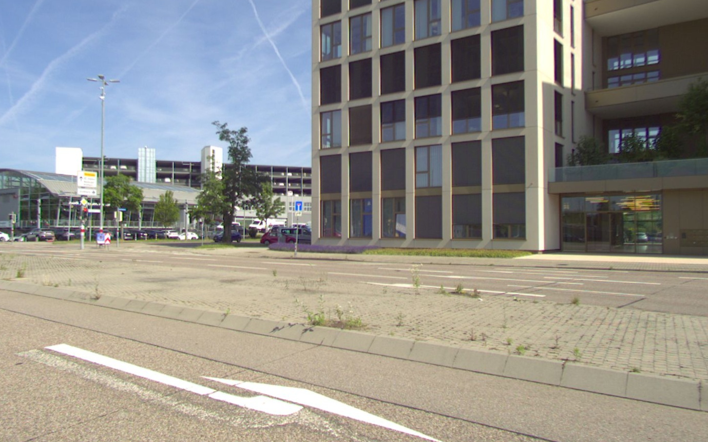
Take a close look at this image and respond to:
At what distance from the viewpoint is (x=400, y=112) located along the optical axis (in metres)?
38.3

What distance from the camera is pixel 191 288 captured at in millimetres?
10242

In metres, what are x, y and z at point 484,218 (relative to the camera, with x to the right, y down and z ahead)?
(8.48, -0.18, 34.90)

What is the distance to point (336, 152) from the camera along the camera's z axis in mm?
40558

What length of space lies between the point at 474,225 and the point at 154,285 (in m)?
27.5

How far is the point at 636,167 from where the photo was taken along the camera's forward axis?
33321 mm

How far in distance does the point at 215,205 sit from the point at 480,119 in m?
24.4

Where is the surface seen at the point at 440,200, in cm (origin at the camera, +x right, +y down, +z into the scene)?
(594, -139, 3655)

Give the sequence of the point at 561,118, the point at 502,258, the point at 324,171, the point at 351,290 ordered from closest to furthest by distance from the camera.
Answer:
the point at 351,290 < the point at 502,258 < the point at 561,118 < the point at 324,171

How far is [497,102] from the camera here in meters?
34.8

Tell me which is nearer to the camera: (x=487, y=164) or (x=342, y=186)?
(x=487, y=164)

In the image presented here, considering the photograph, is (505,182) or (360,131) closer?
(505,182)

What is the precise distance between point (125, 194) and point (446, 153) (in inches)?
1628

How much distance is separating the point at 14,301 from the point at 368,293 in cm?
695

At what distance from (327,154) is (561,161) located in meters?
17.0

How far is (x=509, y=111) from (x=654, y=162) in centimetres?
878

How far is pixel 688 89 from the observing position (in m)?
38.4

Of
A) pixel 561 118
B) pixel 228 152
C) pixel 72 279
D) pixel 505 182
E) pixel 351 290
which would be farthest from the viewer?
pixel 228 152

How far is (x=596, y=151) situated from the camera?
34.6 m

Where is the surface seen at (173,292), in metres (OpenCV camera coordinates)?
(-3.50, 1.34, 9.64)

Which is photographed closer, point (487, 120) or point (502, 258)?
point (502, 258)

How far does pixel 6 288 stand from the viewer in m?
11.3

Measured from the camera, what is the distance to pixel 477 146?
3543 centimetres
